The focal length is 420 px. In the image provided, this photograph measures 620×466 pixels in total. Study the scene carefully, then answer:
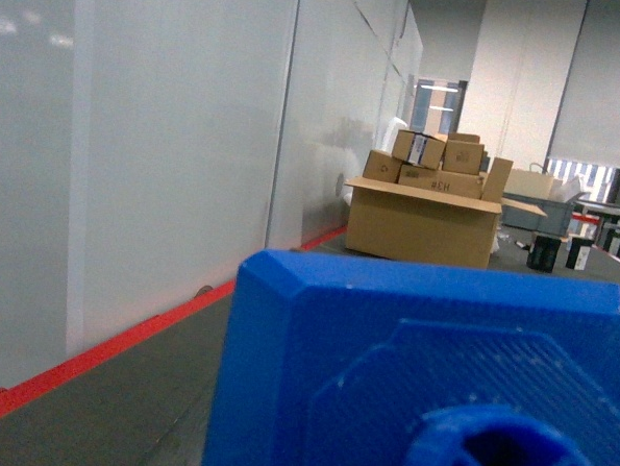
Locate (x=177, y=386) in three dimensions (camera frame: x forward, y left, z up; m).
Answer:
(0.579, 0.182, -0.212)

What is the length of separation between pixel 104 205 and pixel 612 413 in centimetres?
67.4

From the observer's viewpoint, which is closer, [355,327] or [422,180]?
[355,327]

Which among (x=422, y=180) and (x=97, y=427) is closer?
(x=97, y=427)

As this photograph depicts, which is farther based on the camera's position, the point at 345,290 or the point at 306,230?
the point at 306,230

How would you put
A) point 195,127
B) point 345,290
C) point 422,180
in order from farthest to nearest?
point 422,180, point 195,127, point 345,290

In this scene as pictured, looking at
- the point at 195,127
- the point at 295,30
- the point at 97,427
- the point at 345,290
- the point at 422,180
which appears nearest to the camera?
the point at 345,290

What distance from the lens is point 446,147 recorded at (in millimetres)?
1368

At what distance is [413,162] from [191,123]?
804 millimetres

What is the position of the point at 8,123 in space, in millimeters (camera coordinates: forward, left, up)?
(497, 344, 125)

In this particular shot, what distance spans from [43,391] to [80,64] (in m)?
0.42

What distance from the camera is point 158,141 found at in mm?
717

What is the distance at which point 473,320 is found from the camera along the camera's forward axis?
71mm

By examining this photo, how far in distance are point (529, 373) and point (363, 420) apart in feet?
0.10

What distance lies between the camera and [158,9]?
0.66m

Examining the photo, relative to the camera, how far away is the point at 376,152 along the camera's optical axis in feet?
4.76

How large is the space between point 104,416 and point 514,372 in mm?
549

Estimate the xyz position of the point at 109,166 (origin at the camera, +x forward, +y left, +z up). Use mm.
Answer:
(632, 294, 98)

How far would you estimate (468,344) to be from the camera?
2.77 inches

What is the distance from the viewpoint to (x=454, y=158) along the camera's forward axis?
53.61 inches

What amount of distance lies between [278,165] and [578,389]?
44.93 inches

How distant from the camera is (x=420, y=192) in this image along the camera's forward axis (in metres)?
1.32

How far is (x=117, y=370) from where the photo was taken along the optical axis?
1.947 feet
